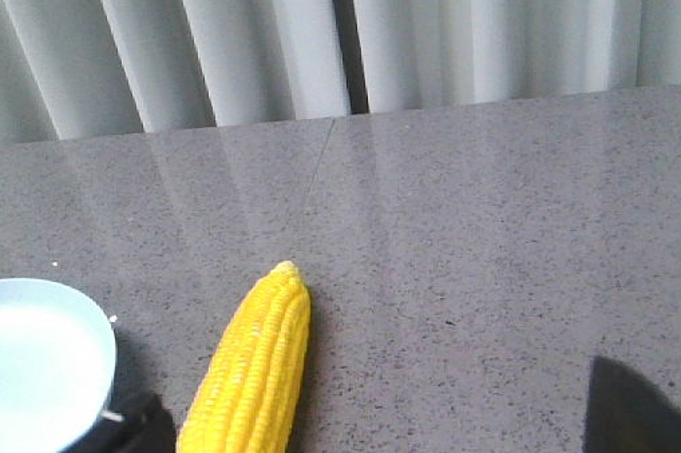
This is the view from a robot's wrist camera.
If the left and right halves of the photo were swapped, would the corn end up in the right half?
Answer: yes
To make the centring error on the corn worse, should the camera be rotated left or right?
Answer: right
